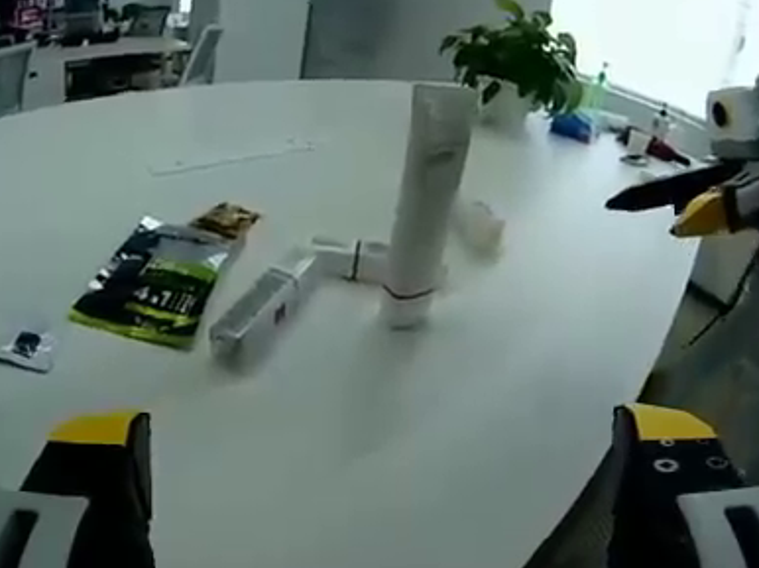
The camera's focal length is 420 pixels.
(1) To get the potted plant more centred, should the arm rotate the camera a bit right?
Solution: yes
(2) If the tall white tube were picked up and set down right beside the potted plant, would it have moved mostly toward the camera or away from the camera?
Solution: away from the camera
(3) If the arm drove the camera straight at either of the potted plant or the tall white tube at the same speed, which would leave less time to stop before impact?
Solution: the tall white tube
